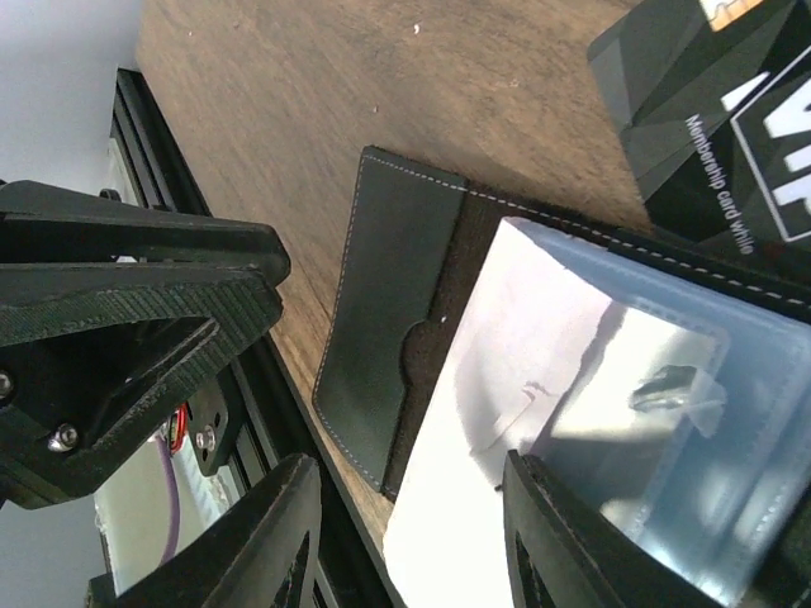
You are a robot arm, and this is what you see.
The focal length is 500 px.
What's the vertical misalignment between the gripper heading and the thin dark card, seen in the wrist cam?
71 millimetres up.
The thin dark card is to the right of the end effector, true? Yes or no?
Yes.
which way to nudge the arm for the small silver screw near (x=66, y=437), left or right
Left.
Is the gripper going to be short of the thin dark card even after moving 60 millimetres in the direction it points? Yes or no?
No.
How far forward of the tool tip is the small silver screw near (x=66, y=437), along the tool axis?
24 millimetres.
